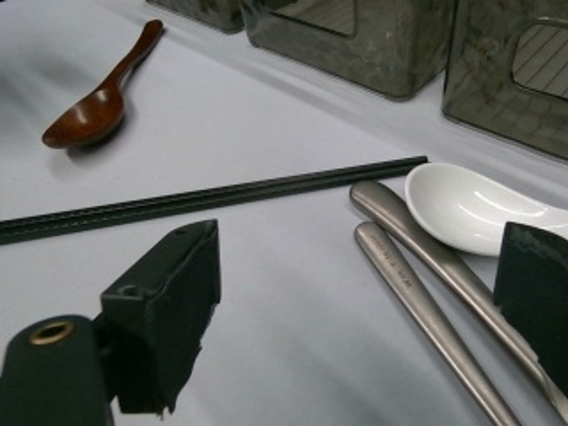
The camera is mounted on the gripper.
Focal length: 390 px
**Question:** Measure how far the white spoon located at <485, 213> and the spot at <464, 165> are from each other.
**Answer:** 1.6 in.

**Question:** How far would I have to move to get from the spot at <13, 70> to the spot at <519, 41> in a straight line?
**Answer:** 15.1 in.

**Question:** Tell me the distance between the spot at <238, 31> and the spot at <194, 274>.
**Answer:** 11.5 in.

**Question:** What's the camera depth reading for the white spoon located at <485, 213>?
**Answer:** 5.9 in.

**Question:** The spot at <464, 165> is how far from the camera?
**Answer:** 7.2 in.

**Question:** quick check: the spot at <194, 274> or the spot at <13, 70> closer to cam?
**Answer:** The spot at <194, 274>.

